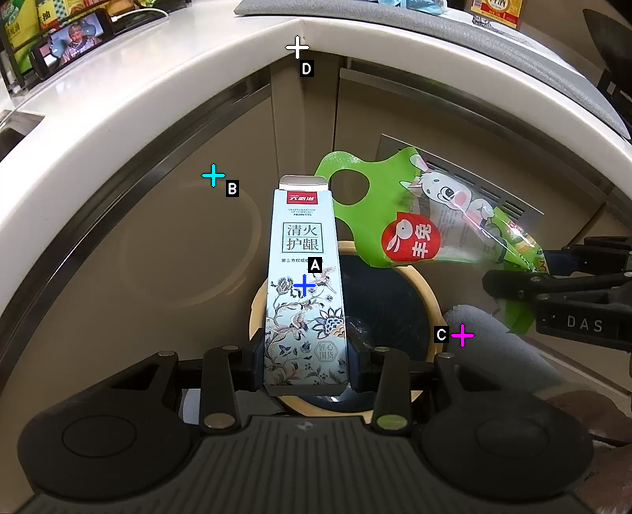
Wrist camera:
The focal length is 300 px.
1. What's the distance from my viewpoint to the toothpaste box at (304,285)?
143 mm.
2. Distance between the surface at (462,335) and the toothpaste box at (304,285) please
336 mm.
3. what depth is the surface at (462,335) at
376 mm.
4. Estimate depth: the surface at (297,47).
244 mm.
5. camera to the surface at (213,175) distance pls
268 mm.
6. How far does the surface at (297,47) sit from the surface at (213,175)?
162 mm.
